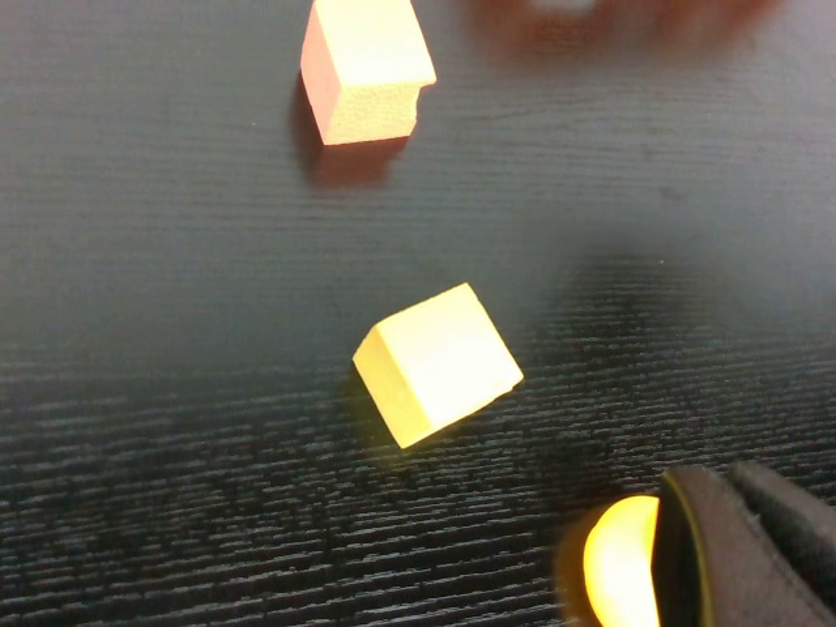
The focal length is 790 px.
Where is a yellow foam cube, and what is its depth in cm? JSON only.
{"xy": [434, 362], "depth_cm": 24.3}
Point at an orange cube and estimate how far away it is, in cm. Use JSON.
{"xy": [367, 64], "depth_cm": 28.0}
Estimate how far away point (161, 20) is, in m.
0.309
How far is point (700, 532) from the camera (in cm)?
9.1
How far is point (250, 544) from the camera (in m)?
0.244
